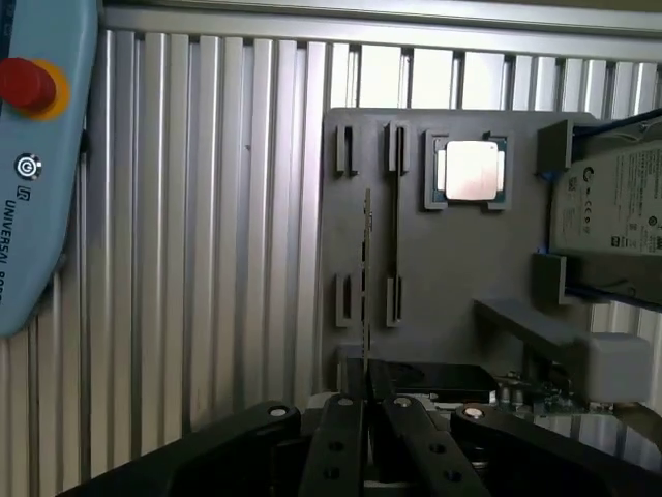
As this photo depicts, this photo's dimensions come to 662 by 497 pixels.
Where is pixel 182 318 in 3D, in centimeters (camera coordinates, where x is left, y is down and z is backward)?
(11.4, 5.0, -31.5)

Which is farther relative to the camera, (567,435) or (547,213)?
(567,435)

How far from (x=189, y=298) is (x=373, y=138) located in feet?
0.611

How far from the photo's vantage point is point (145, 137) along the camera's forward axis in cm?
30.6

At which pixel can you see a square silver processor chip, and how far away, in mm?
(473, 169), 293 mm

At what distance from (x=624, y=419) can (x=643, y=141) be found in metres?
0.156

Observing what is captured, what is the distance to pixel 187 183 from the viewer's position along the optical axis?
31.1 centimetres

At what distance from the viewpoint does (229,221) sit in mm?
312

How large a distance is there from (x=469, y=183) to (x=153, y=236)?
0.783 feet

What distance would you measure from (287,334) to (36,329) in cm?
19.6

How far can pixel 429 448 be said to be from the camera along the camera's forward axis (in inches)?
3.29

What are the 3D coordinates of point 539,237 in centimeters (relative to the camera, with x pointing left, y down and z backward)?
(-16.1, -1.2, -31.1)

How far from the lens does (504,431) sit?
0.304 feet

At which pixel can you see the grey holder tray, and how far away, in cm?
(455, 268), 31.1 cm

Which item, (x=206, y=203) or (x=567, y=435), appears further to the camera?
(x=567, y=435)

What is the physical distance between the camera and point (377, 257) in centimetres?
30.9

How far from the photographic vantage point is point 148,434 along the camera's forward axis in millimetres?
320

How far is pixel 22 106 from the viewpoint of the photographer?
0.243 m

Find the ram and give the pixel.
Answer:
(367, 270)

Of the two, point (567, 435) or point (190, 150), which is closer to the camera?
point (190, 150)

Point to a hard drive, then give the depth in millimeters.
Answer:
(613,200), 241 millimeters
